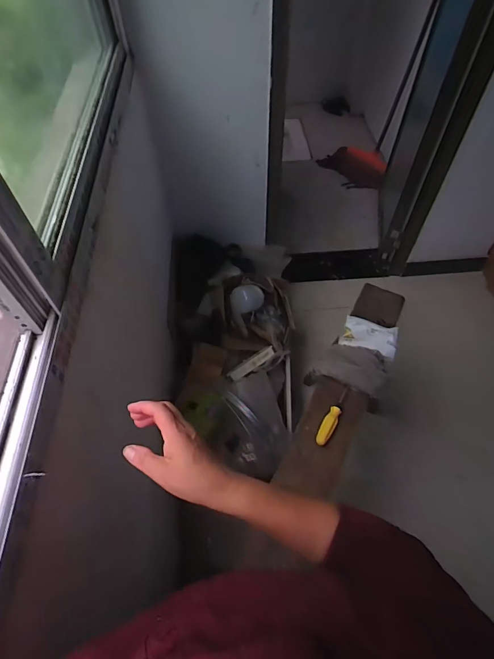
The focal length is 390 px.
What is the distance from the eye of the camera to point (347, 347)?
0.94m

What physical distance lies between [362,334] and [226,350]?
52.1 cm

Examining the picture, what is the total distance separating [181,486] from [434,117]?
1167 mm

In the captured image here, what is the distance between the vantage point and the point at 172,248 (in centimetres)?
144.5

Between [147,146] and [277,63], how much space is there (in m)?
0.50

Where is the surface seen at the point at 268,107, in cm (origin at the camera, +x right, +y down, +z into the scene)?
(6.1, -61.5, 106.9)

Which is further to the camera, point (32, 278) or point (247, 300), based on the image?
point (247, 300)

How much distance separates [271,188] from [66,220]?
34.19 inches

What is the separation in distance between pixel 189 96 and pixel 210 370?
0.86 metres

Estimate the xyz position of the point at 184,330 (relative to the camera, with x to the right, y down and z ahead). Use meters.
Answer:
(-0.221, 0.005, 1.373)

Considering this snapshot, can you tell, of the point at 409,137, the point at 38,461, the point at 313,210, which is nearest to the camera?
the point at 38,461

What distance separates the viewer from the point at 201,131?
123.0 centimetres

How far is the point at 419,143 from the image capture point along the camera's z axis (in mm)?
1192

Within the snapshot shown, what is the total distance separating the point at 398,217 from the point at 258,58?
71.8 centimetres

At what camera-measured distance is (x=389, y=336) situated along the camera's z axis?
34.71 inches

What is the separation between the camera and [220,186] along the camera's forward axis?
132.8 centimetres

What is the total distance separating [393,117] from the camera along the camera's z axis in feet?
5.47

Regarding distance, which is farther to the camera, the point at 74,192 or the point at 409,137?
the point at 409,137

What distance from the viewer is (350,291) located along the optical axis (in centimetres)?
142.9

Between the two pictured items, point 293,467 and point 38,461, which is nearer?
point 38,461

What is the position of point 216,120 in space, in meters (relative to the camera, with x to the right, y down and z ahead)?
(-0.093, -0.640, 1.183)

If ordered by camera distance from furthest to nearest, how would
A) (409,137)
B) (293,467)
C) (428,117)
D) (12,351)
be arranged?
(409,137) → (428,117) → (293,467) → (12,351)

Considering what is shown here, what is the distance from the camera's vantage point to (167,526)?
1.00 meters
